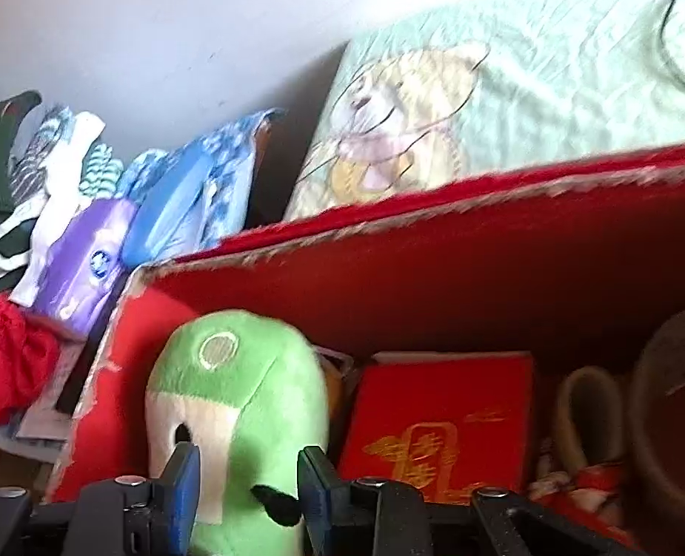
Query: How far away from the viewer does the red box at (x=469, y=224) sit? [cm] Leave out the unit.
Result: 17.1
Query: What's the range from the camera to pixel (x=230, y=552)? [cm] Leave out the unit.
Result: 17.4
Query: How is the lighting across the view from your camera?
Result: The upper part of the scene is brightly lit, while the inside of the open container is partly in shadow.
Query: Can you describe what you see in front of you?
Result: An open red container with worn edges holds a green plush toy, a red box with gold markings and some items in shadow on the right. Behind it is a pale green fabric with a cartoon bear print, and to the left are a purple package, blue items and assorted cloth. Your dark gripper jaws with blue parts are visible at the bottom.
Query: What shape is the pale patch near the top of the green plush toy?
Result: Round, like a small circle.
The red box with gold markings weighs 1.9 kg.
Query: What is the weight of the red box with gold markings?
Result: The red box with gold markings weighs 1.9 kg.
